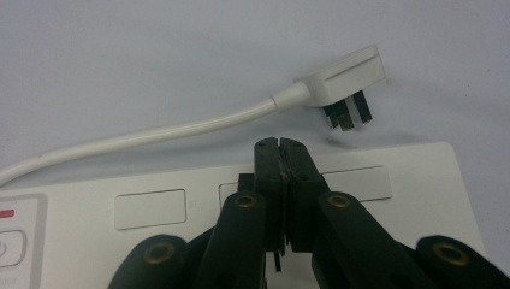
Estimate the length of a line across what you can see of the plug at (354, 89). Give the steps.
Actual size ≈ 3.2 cm
Edges: (318, 106), (383, 76)
Apparent size = sqrt((383 - 318)^2 + (106 - 76)^2) = 72 px
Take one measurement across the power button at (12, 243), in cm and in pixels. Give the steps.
Actual size ≈ 1.3 cm
Edges: (12, 231), (12, 265)
Apparent size = 265 - 231 = 34 px
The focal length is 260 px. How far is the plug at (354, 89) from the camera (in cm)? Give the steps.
Depth = focal length * actual size / apparent size = 260 * 3.2 / 72 = 11.6 cm
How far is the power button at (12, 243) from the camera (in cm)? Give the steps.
Depth = focal length * actual size / apparent size = 260 * 1.3 / 34 = 9.9 cm
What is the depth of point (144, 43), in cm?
15.7
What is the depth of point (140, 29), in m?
0.16
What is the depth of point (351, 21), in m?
0.16
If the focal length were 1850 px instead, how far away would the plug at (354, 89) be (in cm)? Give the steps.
Depth = focal length * actual size / apparent size = 1850 * 3.2 / 72 = 82.2 cm
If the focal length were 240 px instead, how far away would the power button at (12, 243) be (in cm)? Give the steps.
Depth = focal length * actual size / apparent size = 240 * 1.3 / 34 = 9.2 cm
